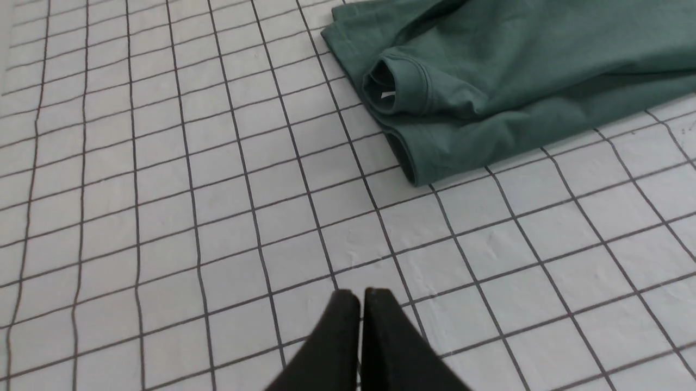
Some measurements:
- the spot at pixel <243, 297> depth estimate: 34.5 centimetres
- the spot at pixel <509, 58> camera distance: 39.0 centimetres
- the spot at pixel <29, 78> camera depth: 47.6 centimetres
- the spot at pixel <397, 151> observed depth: 39.4 centimetres
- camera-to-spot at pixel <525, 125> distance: 37.0 centimetres
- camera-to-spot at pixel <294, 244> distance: 36.3 centimetres
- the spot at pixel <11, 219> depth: 39.4 centimetres
